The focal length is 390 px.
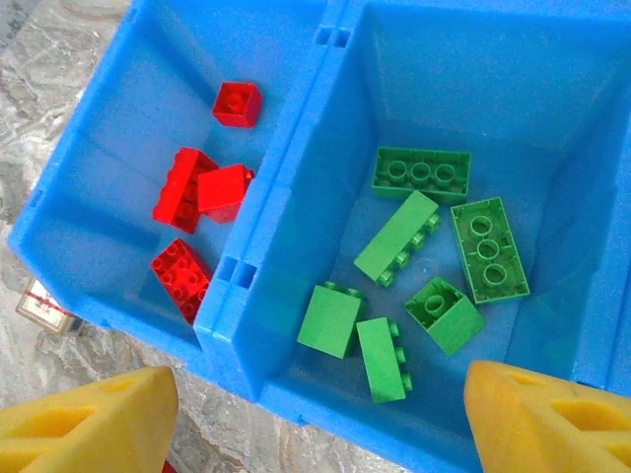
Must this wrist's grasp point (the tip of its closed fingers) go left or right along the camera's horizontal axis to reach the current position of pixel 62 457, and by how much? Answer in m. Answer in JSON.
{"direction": "left", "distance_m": 0.038}

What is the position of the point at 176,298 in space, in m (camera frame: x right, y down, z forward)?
(-0.105, 0.046, 0.289)

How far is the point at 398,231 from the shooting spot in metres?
0.248

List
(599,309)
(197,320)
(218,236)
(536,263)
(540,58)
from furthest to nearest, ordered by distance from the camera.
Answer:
(218,236), (536,263), (540,58), (197,320), (599,309)

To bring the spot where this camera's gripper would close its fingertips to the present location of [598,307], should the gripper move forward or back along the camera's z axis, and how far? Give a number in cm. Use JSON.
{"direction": "forward", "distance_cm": 4.7}

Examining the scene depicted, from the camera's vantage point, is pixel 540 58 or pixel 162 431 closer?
pixel 162 431

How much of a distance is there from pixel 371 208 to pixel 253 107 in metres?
0.135

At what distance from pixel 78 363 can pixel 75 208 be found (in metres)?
0.150

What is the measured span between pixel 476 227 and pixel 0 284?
1.419 ft

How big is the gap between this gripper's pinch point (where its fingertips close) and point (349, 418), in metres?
0.129

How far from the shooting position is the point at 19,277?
0.367 m

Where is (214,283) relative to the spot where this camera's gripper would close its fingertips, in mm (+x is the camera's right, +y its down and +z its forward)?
(-50, -13, 92)

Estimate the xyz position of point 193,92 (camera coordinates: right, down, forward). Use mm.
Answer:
(-102, -120, 318)

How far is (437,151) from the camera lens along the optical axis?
0.265 m

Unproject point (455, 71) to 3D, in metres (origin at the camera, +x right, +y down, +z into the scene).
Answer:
(0.088, -0.105, 0.242)

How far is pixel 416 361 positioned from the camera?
9.94 inches

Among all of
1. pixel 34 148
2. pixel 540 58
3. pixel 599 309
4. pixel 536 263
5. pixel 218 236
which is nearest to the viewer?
pixel 599 309

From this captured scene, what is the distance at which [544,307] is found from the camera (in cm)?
19.3

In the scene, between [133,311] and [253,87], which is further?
[253,87]

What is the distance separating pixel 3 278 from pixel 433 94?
1.392 ft

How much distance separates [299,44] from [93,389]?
0.832 ft

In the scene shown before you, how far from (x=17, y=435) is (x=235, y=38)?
0.946 ft

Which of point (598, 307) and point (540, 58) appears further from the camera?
point (540, 58)

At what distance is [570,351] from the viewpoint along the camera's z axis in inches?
5.68

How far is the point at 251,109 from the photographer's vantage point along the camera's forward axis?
32.5 centimetres

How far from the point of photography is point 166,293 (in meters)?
0.316

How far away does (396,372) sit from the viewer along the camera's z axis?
22.5cm
